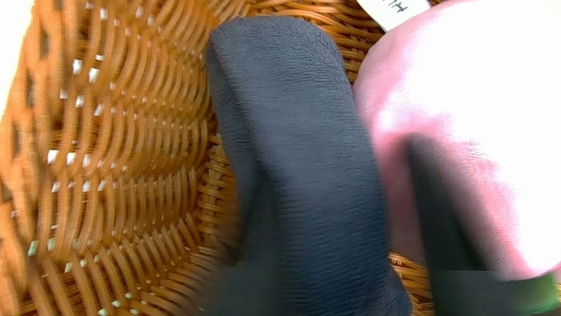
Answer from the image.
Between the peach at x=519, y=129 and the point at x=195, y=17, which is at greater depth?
point at x=195, y=17
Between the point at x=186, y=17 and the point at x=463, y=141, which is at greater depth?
point at x=186, y=17
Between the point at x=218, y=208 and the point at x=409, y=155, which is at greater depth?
point at x=218, y=208
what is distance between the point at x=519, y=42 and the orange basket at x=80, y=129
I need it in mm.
135
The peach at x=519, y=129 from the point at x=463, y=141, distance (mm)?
16
